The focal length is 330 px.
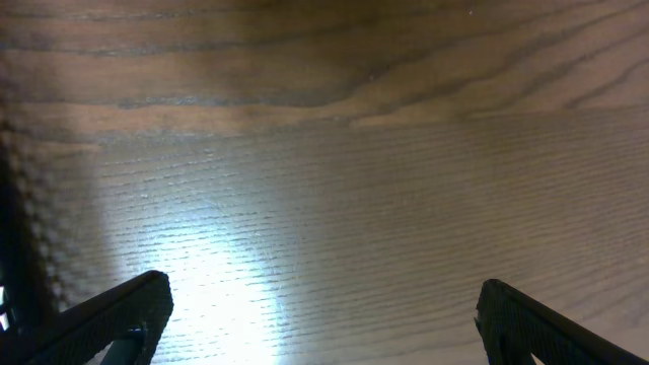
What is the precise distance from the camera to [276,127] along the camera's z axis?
18.8 cm

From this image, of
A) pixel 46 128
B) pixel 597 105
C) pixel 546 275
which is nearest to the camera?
pixel 46 128

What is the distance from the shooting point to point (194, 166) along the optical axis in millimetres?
185

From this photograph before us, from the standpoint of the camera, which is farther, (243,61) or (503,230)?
(503,230)

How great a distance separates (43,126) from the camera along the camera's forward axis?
16.9 centimetres

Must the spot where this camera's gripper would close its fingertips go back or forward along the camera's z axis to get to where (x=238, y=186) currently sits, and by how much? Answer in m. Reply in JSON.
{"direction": "forward", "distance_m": 0.097}

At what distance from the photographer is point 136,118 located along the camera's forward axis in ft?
0.576

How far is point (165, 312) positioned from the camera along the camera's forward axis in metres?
0.097

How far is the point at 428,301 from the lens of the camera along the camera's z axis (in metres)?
0.229

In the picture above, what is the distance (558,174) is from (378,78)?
14.4cm

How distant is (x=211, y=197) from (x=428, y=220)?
0.137m

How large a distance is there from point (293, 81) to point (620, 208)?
0.251m

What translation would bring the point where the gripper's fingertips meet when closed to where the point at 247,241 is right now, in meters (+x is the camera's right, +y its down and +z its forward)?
(-0.044, 0.002, 0.105)

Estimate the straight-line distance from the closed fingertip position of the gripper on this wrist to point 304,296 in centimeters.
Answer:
12.5

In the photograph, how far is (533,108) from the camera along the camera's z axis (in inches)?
8.27

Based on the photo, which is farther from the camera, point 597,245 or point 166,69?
point 597,245

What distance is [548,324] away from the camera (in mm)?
67

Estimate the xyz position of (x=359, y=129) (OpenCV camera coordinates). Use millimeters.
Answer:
(23, -31, 196)

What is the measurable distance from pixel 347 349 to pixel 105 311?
189mm

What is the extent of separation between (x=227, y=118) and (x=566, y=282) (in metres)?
0.267

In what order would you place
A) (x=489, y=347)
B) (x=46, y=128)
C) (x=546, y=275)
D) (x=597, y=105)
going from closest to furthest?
(x=489, y=347), (x=46, y=128), (x=597, y=105), (x=546, y=275)

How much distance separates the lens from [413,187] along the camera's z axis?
0.684 ft

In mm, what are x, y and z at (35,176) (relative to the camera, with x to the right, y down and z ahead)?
(-152, -2, 174)

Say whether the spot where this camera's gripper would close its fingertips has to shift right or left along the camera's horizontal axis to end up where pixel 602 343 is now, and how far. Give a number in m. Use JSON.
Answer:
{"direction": "right", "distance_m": 0.053}

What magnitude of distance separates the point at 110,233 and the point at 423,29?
0.703 feet

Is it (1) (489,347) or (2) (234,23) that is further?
(2) (234,23)

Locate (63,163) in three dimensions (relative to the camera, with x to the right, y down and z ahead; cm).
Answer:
(-13.8, -0.9, 17.5)
